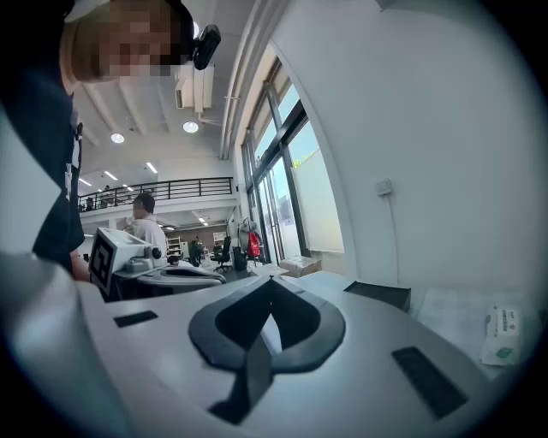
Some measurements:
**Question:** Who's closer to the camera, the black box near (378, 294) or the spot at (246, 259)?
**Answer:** black box near (378, 294)

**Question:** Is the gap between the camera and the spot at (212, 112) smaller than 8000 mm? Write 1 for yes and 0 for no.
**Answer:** 1

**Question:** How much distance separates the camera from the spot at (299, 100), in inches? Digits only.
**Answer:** 55.2

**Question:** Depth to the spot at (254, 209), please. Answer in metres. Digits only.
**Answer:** 3.934

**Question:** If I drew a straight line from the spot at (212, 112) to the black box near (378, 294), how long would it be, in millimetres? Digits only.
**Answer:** 5474

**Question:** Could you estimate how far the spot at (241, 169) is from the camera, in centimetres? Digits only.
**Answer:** 445.9

